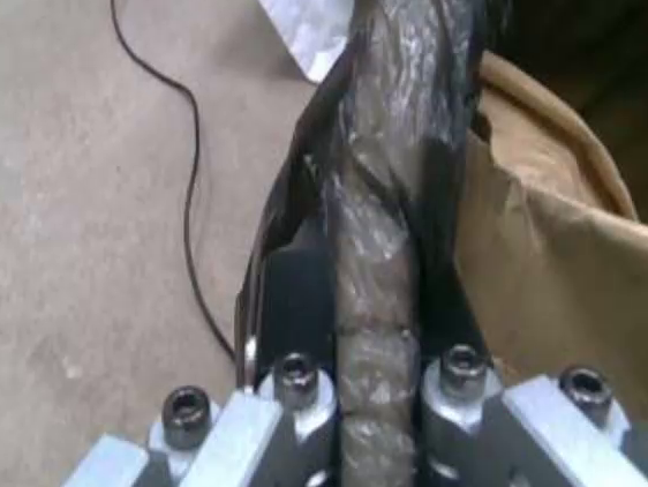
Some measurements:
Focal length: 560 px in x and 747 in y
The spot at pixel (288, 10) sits 33.2 inches from the camera.
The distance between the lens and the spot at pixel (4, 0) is 44.9 inches.
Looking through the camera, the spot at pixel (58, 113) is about 36.1 inches away.
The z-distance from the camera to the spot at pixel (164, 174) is 32.1 inches.
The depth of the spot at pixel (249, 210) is 29.6 inches.
